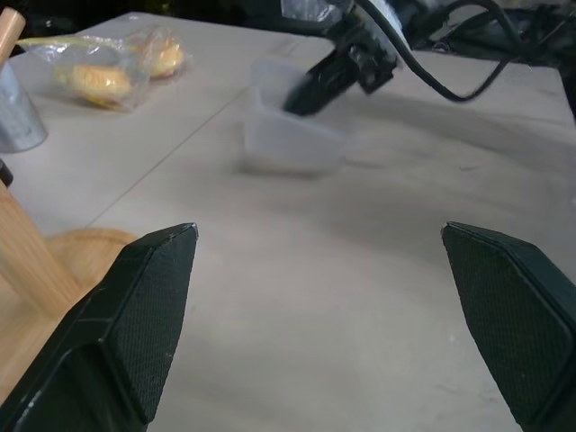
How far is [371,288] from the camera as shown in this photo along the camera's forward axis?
0.239 meters

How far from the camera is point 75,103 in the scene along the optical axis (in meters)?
0.445

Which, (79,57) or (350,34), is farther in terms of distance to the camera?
(79,57)

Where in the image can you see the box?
(293, 135)

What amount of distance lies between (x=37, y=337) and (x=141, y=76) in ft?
1.112

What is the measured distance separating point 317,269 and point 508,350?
0.182 metres

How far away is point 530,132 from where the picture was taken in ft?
1.270

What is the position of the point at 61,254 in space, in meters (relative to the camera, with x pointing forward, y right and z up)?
(0.245, -0.157, -0.026)

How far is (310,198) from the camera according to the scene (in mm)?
304

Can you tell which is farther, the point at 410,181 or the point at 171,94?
the point at 171,94

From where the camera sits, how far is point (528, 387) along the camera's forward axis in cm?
6.6

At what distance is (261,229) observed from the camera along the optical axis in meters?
0.279

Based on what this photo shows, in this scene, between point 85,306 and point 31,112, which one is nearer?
point 85,306

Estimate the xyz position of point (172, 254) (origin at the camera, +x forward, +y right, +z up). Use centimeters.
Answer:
(8.3, -2.7, -0.9)

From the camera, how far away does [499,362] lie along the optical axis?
0.074 m

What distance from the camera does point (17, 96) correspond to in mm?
365

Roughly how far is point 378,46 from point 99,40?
0.354 metres

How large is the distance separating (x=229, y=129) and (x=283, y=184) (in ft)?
0.391
